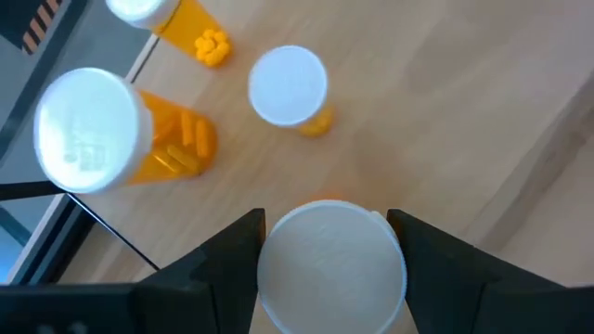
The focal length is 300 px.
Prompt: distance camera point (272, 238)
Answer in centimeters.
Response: 8.9cm

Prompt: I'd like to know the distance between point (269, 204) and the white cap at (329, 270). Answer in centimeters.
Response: 8.3cm

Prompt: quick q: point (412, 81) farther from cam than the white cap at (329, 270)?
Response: Yep

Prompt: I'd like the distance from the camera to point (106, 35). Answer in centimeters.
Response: 114.8cm

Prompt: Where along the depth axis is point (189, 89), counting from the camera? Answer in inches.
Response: 6.9in

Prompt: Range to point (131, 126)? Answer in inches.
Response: 4.1in

